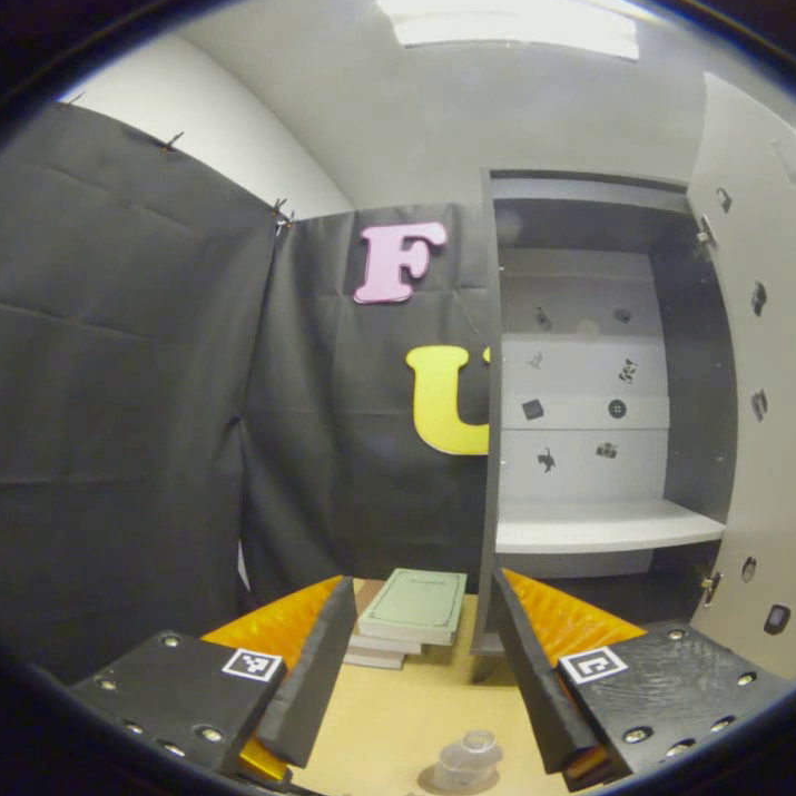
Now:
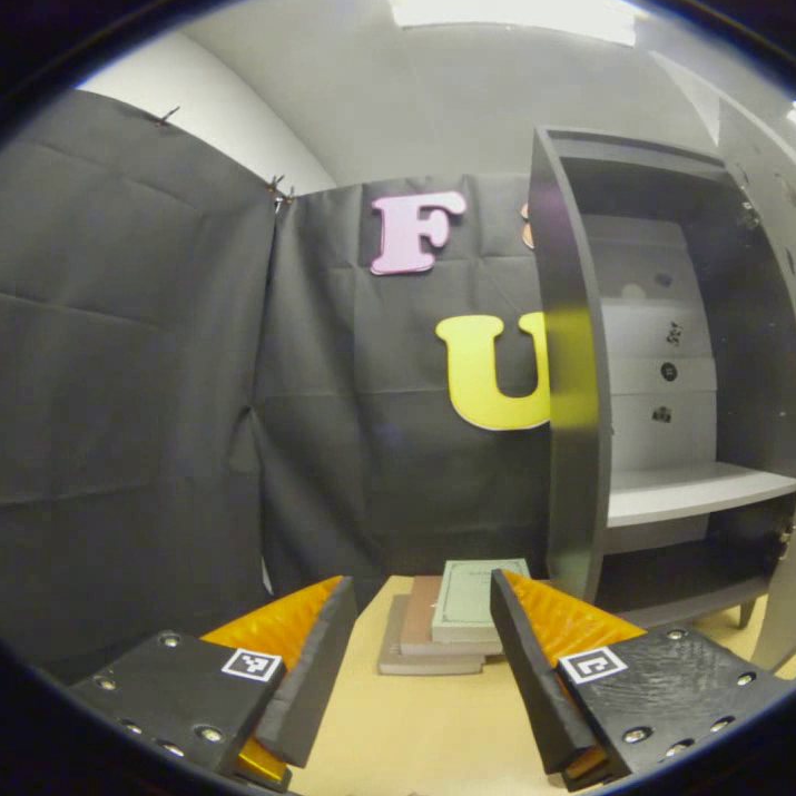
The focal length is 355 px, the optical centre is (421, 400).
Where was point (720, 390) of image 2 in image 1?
[672, 427]
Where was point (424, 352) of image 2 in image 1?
[395, 378]
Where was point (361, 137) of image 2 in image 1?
[372, 157]
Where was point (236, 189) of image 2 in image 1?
[239, 214]
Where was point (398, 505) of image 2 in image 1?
[361, 515]
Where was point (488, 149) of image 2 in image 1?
hidden
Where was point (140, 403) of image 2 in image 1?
[142, 409]
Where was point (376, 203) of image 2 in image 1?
[365, 232]
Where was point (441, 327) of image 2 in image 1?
[411, 356]
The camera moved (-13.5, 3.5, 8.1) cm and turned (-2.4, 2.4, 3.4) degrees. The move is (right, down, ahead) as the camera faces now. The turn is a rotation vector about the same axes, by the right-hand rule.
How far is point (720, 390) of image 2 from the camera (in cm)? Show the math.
Match in image 1: (672, 427)
Lens distortion: too large to triangulate
Estimated depth ≈ 57.9 cm
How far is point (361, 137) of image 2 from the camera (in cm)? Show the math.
Match in image 1: (372, 157)
Lens distortion: too large to triangulate
Estimated depth ≈ 175.8 cm
